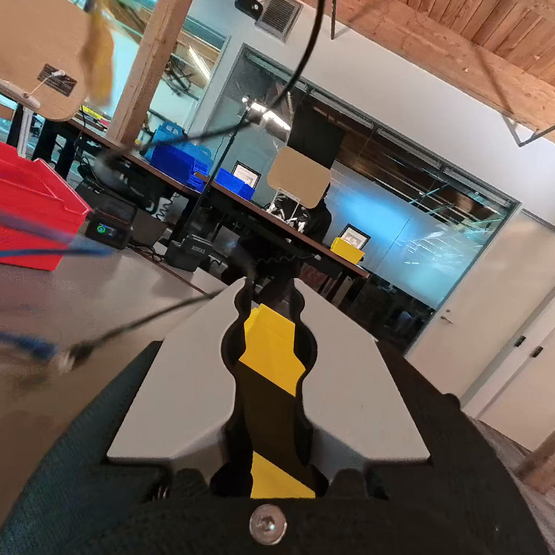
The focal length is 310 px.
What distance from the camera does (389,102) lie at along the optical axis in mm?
3821

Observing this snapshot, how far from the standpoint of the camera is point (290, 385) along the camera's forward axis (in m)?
0.43

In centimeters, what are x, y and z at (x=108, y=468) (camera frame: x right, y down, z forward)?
(-3.4, 3.8, 5.8)

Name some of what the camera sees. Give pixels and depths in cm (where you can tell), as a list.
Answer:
- yellow bin (271, 347): 43.1 cm
- blurred black cord (146, 319)
- grey table (0, 419): 20.3 cm

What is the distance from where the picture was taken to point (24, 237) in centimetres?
37.4

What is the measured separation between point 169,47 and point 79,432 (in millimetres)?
3587

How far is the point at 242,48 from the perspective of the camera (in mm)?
4012

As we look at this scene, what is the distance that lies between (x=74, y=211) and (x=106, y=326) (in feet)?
0.58

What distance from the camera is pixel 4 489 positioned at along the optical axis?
0.17m

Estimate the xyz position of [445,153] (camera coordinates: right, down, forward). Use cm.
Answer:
(192.2, -138.1, 378.2)

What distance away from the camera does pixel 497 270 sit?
12.614ft

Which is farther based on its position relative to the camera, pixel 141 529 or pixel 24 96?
pixel 24 96

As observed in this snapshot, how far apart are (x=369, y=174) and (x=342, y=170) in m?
0.33

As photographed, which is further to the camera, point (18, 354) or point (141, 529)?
point (18, 354)

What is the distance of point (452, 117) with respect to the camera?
3747 mm

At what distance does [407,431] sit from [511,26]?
14.534 ft

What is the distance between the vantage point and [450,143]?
376.5 cm
